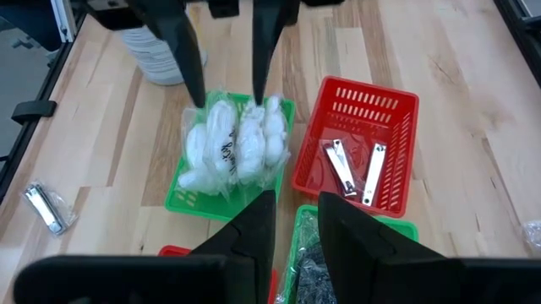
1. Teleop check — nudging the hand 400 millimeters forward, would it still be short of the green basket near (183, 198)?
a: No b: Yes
a: No
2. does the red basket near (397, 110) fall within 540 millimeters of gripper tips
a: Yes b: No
a: Yes
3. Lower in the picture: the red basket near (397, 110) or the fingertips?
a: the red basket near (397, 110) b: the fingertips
b: the fingertips
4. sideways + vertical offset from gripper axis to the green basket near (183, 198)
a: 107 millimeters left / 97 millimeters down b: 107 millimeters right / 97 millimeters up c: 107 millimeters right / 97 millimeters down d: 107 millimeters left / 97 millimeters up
a: 107 millimeters left / 97 millimeters down
